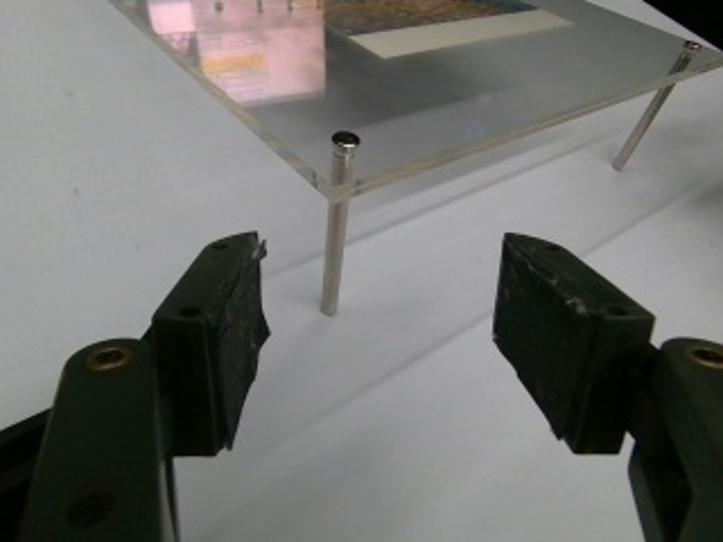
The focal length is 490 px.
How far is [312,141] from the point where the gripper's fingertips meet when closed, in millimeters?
48

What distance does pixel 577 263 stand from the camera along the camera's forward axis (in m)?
0.092

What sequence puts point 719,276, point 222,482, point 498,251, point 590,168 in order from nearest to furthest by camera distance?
point 222,482 → point 498,251 → point 719,276 → point 590,168

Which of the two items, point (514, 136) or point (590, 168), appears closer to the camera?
point (514, 136)

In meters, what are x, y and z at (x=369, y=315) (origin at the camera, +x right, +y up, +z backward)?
(0.003, -0.016, -0.183)

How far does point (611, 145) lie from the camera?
30.5 centimetres

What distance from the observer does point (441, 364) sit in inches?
6.99

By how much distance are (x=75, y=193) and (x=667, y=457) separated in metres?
0.199

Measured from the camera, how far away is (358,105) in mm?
153

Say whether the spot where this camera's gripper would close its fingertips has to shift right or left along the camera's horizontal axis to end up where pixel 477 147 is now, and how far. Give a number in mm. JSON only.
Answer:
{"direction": "right", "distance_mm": 28}

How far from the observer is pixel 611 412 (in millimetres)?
79

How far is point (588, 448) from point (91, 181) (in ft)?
0.628

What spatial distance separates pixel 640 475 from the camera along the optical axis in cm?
7.2

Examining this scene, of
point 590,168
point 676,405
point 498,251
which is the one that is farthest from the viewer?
point 590,168

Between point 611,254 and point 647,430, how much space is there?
0.618 feet

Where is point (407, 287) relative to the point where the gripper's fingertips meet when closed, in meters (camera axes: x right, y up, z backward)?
(0.011, -0.005, -0.084)

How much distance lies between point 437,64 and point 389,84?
0.031 meters

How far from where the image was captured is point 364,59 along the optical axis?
0.588 feet

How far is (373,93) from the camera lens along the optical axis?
0.526 feet

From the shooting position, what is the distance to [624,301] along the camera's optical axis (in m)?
0.079

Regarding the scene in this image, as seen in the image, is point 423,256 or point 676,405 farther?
point 423,256

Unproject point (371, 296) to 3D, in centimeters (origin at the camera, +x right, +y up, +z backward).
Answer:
(0.4, -1.0, -18.9)

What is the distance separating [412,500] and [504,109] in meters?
0.130

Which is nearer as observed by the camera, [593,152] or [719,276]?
[719,276]

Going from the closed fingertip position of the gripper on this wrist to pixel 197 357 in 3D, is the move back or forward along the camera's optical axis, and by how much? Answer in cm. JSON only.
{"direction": "back", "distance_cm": 3.9}

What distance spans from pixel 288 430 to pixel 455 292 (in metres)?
0.088

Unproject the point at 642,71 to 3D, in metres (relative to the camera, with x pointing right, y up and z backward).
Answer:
(0.124, 0.088, -0.218)
